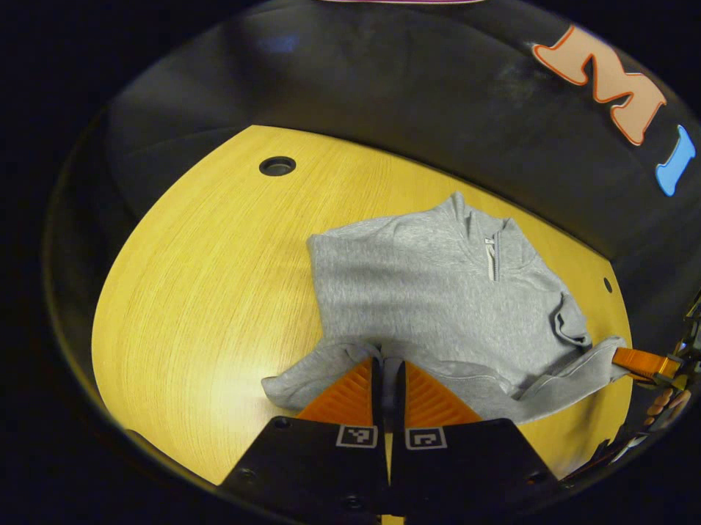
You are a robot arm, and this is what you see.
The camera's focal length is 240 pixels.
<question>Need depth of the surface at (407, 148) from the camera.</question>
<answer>34.1 centimeters</answer>
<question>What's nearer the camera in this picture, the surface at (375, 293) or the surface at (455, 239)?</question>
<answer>The surface at (375, 293)</answer>
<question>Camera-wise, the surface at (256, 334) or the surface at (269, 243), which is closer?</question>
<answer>The surface at (256, 334)</answer>
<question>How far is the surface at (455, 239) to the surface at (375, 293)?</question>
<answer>13.3 centimeters</answer>
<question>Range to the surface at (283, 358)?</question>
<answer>18.0 centimeters</answer>
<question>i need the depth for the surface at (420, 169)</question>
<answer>36.1 centimeters</answer>
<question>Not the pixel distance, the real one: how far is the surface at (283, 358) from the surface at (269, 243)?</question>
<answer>13.0 centimeters</answer>
